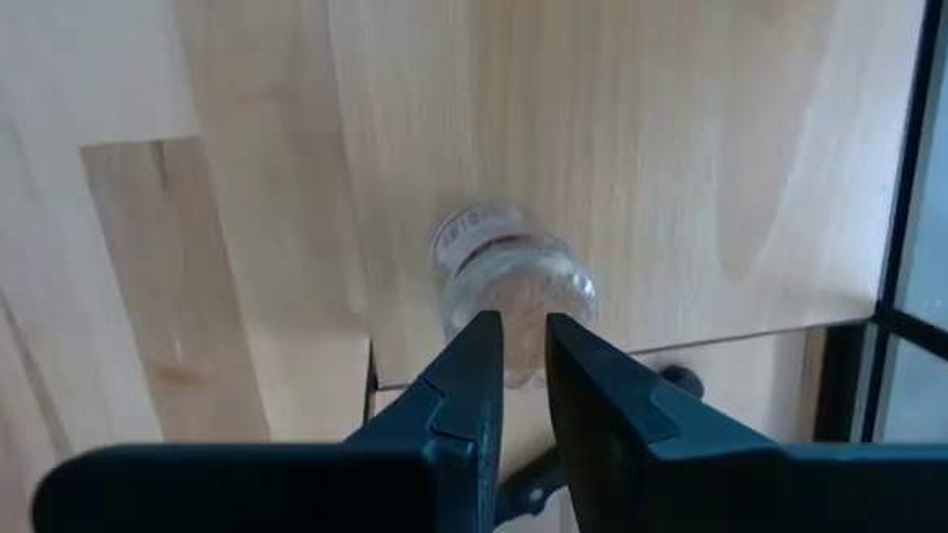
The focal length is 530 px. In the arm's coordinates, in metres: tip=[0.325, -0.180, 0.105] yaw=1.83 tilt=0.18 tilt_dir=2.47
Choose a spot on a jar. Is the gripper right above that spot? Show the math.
Jar: pixel (508, 268)
Going straight down, the gripper lands at: (506, 298)
Gap right in the picture ≈ 0.001 m
Gap up in the picture ≈ 0.007 m
Picture right, in the arm's axes = (cos(yaw), sin(yaw)) = (cos(1.83), sin(1.83)) = (-0.256, 0.967)
Picture up, in the arm's axes = (-sin(yaw), cos(yaw)) = (-0.967, -0.256)
Move = gap right × picture right + gap up × picture up = 0.001 × (-0.256, 0.967) + 0.007 × (-0.967, -0.256) = (-0.007, -0.001) m
New position = tip + move = (0.325, -0.180) + (-0.007, -0.001) = (0.318, -0.181) m
Distance to move = √((-0.007)² + (-0.001)²) = 0.007 m
Lined up (within 0.02 m)? 0.007 < 0.02, so yes
